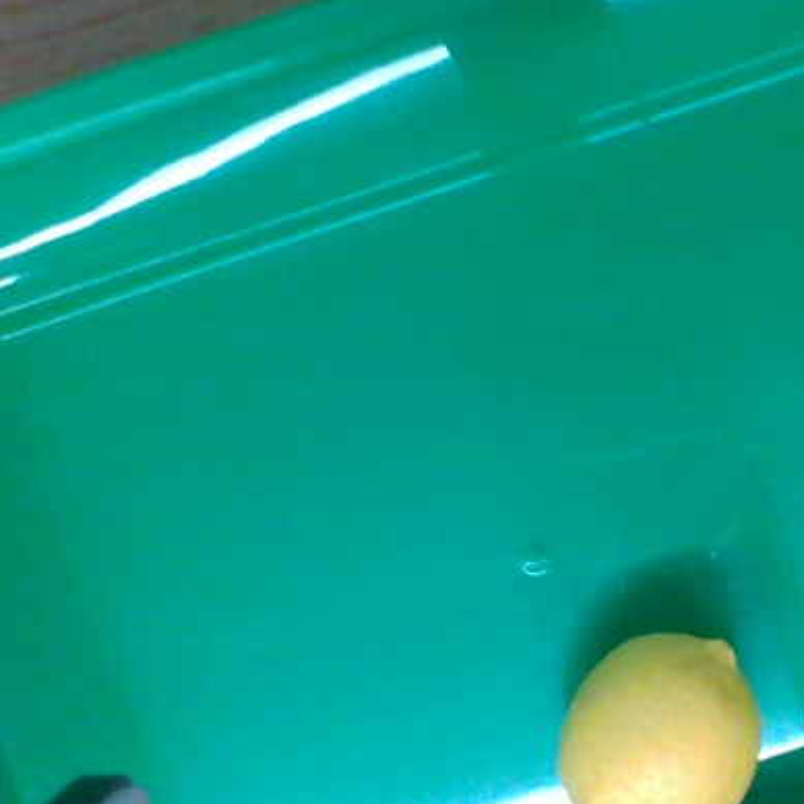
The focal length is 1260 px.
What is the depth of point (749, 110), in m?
0.368
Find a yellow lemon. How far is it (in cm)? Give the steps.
Position in the image: (660, 732)
Opposite edges: (563, 729), (761, 729)
Apparent size = 761 − 563 = 198 px
Actual size ≈ 5.4 cm
Distance = focal length × actual size ÷ apparent size = 1260 × 5.4 ÷ 198 = 34.4 cm
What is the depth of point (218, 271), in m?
0.373
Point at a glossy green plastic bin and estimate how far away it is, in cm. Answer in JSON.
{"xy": [716, 255], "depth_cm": 37.2}
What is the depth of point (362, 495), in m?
0.380
